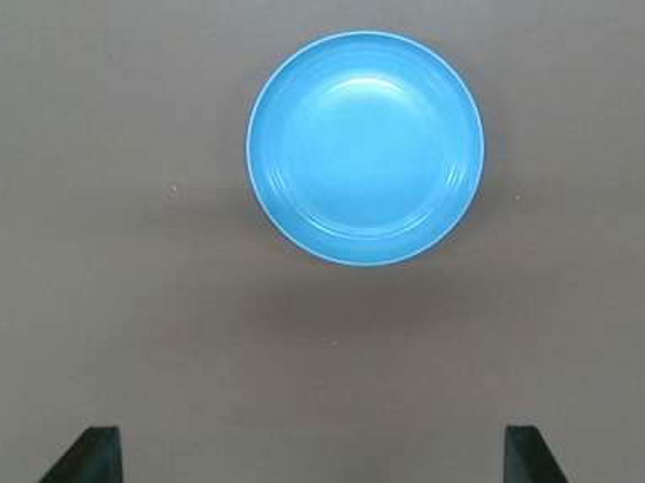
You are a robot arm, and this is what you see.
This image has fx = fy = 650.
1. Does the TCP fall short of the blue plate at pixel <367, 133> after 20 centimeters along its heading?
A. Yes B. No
A
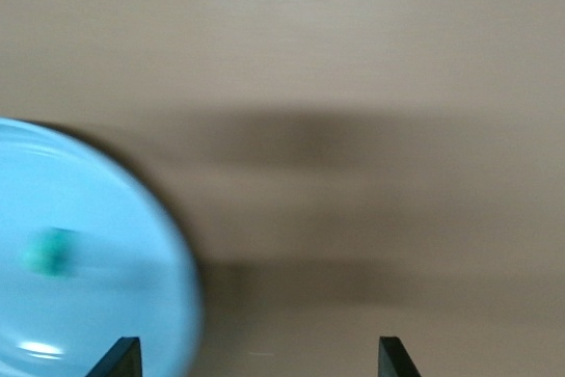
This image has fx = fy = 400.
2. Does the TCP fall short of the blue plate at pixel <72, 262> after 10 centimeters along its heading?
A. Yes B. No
B
